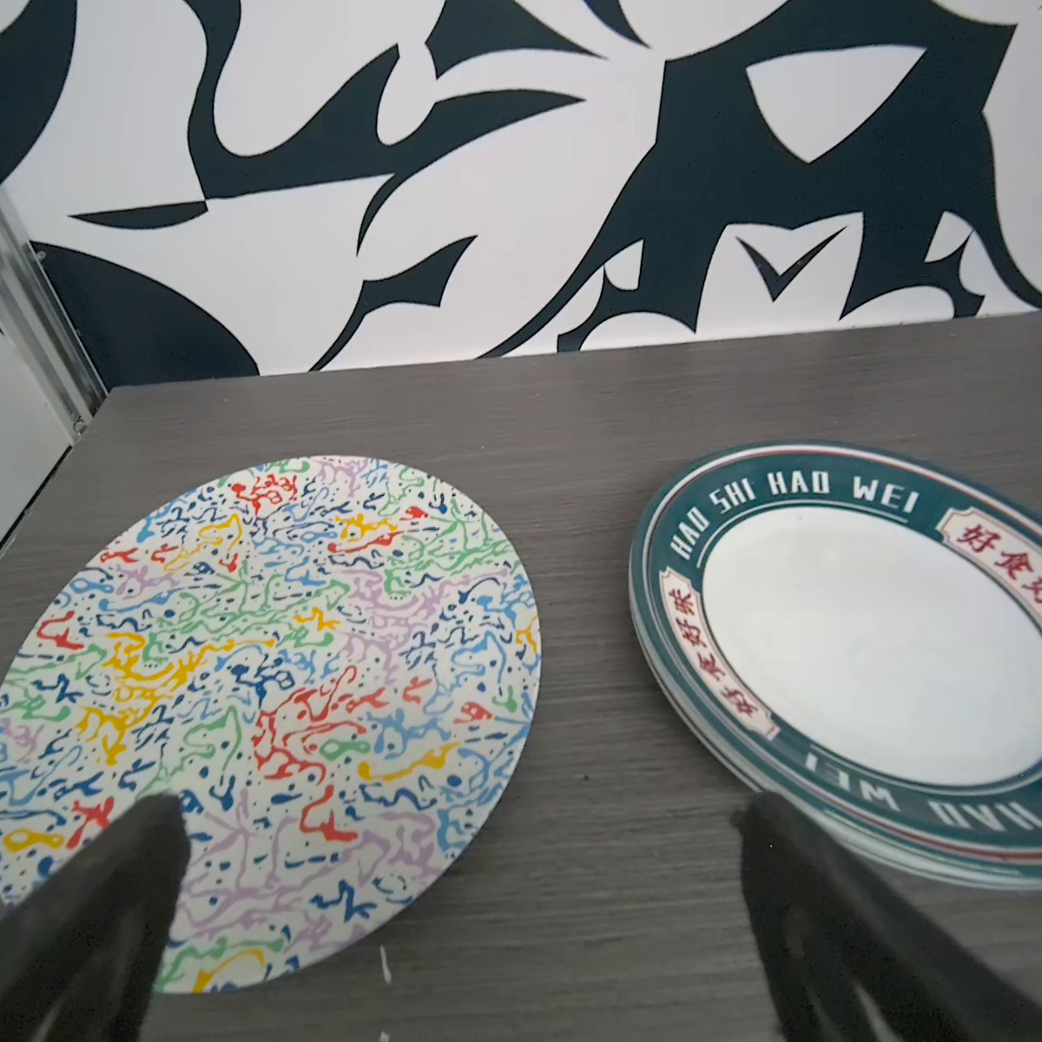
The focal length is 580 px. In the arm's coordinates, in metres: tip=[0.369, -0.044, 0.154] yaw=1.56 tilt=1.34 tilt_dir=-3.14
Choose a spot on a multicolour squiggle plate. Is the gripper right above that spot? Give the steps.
Multicolour squiggle plate: at (280, 660)
Going straight down, the gripper lands at: (483, 1038)
Error right in the image ~ -0.090 m
Error up in the image ~ 0.130 m
Image right, in the arm's axes = (cos(yaw), sin(yaw)) = (cos(1.56), sin(1.56)) = (0.011, 1.000)
Image up, in the arm's axes = (-sin(yaw), cos(yaw)) = (-1.000, 0.011)
Move = error right * image right + error up * image up = -0.090 * (0.011, 1.000) + 0.130 * (-1.000, 0.011) = (-0.131, -0.089) m
Goal = tip + move = (0.369, -0.044) + (-0.131, -0.089) = (0.238, -0.133) m
Length of the move = sqrt((-0.131)**2 + (-0.089)**2) = 0.158 m
Lined up (within 0.02 m)? 0.158 >= 0.02, so no
